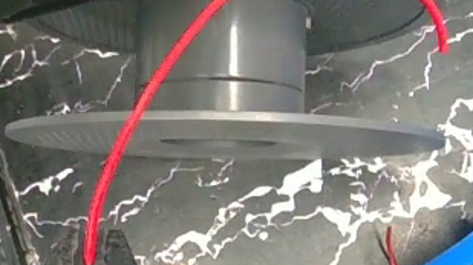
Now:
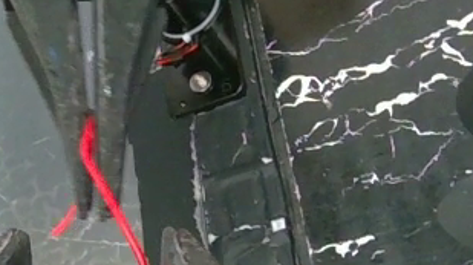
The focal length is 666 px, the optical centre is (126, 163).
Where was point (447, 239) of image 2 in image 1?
[137, 161]
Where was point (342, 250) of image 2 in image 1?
[45, 188]
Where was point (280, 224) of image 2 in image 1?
out of view
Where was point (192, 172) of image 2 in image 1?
out of view
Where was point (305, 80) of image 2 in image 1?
out of view
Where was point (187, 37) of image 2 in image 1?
out of view
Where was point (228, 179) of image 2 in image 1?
out of view
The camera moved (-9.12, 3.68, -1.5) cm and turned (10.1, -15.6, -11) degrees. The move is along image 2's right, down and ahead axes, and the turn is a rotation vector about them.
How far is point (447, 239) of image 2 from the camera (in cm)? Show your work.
Same point in image 1: (137, 161)
Lens distortion: small
Corrected for the turn = (137, 161) rotated by (-10.1, 15.6, 11) degrees = (313, 303)
Parallax in x = 313 - 447 = -134 px
Pixels from centre = 313 - 126 = 187 px
Depth = (focal length * move right - pixels from centre * move ahead) / parallax = (666 * (-9.12) - 187 * (-1.5)) / (-134) = (-6073.92 - (-280.5)) / (-134) = -5793.42 / (-134) = 43.2 cm
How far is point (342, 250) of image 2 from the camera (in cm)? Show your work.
Same point in image 1: (45, 188)
Lens distortion: small
Corrected for the turn = (45, 188) rotated by (-10.1, 15.6, 11) degrees = (212, 309)
Parallax in x = 212 - 342 = -130 px
Pixels from centre = 212 - 126 = 86 px
Depth = (focal length * move right - pixels from centre * move ahead) / parallax = (666 * (-9.12) - 86 * (-1.5)) / (-130) = (-6073.92 - (-129)) / (-130) = -5944.92 / (-130) = 45.7 cm
